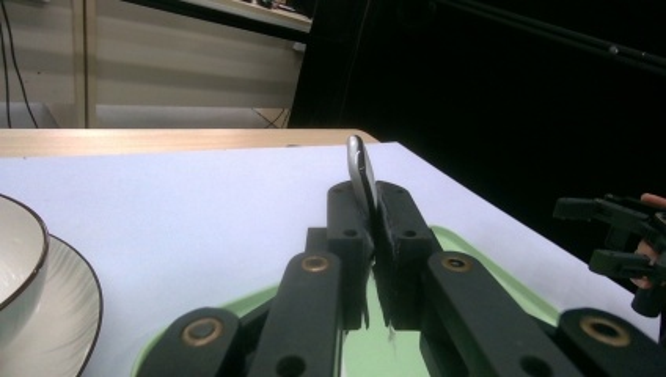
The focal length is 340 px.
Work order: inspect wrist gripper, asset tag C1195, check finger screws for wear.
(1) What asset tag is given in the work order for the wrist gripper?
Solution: The asset tag given is C1195.
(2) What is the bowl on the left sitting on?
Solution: The bowl is sitting on a plate.
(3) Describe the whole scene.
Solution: A black two-fingered gripper is holding a shiny metal utensil, over a light green tray on a white-covered table. A pale bowl and plate with dark rims are at the left edge, and part of another black gripper shows on the right. Behind the table are a dark panel and a pale wall or cabinet with some cables.
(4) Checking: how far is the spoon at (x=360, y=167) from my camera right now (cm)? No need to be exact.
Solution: Approximately 10 cm.
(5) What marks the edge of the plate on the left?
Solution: A thin dark rim
